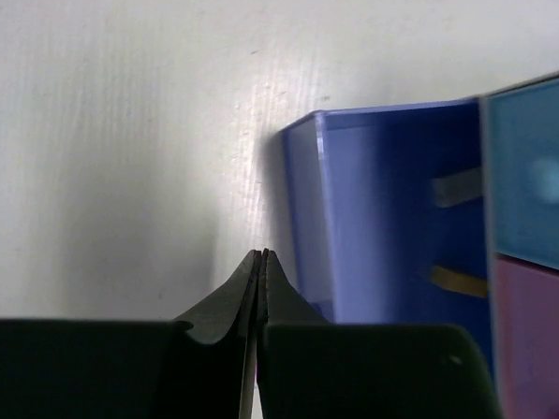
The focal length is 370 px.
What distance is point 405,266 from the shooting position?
10.26 inches

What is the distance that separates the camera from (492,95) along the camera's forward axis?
0.166m

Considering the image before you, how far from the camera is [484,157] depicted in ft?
0.577

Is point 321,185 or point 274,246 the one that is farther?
point 274,246

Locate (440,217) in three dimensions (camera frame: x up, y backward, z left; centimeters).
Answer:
(-0.6, -26.2, -11.5)

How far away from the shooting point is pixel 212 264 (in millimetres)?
234

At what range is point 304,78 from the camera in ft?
0.770

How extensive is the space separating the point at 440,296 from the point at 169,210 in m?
0.202

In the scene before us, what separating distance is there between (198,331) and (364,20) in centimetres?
23.4

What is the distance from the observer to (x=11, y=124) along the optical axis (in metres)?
0.204

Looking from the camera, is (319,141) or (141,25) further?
(141,25)

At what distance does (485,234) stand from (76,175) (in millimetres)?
281

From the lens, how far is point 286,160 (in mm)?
236

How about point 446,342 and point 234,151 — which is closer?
point 446,342

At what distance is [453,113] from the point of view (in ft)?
0.715

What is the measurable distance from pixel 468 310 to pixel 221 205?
20.1 centimetres

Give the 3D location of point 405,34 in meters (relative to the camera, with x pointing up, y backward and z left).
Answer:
(0.117, -0.245, -0.084)

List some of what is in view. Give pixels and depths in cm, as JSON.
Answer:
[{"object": "small light blue drawer", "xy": [538, 167], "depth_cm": 14.6}, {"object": "small pink drawer", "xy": [539, 344], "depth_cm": 15.6}]
